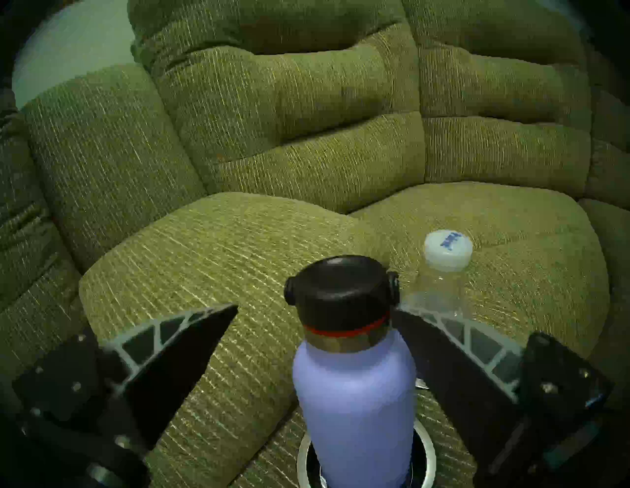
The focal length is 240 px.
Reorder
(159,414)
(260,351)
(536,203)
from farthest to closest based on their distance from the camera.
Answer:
(536,203)
(260,351)
(159,414)

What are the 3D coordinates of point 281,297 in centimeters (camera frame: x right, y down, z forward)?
(-2.8, 4.6, 20.7)

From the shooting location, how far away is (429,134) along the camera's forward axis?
2.234ft

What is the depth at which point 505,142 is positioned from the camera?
621 mm

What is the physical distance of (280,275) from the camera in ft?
0.732

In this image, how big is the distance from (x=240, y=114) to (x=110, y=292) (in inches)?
15.20

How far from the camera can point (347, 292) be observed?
0.086m

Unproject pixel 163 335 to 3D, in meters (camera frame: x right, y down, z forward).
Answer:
(-0.049, 0.029, 0.072)

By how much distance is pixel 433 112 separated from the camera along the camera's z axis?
2.159 feet

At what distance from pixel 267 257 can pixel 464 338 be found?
0.195 meters

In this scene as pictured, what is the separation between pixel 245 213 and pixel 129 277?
0.161 metres

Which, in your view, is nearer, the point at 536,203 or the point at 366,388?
the point at 366,388

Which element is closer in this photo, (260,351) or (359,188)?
(260,351)

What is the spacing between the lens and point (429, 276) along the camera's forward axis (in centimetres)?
18.0

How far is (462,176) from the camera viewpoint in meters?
0.693

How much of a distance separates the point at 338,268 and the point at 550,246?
0.528 m

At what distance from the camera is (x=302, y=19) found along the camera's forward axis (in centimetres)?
46.1

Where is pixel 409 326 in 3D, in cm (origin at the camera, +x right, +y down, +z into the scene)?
(3.8, 3.3, 9.3)

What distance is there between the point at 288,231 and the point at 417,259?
0.836 ft

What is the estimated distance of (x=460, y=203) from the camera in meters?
0.546

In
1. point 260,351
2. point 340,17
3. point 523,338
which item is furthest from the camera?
point 340,17

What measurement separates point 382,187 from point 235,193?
0.394 meters
